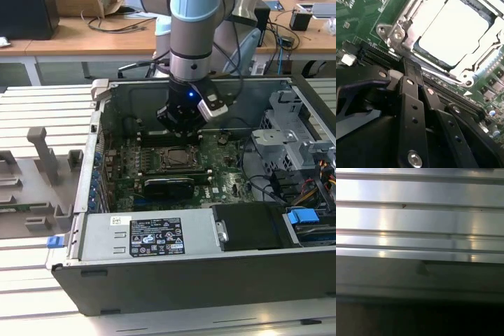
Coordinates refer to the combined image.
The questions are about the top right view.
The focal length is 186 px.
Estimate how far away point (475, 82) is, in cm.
17.6
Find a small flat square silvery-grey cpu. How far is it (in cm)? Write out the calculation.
Pixel: (456, 31)
Edge pixels: (437, 58), (473, 9)
Apparent span = √((473 - 437)² + (58 - 9)²) = 61 px
Actual span ≈ 4.4 cm
Distance from the camera = focal length × actual span / apparent span = 186 × 4.4 / 61 = 13.4 cm
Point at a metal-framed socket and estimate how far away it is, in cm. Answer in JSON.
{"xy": [400, 33], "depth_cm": 14.5}
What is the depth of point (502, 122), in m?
0.205
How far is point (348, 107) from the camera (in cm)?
10.8
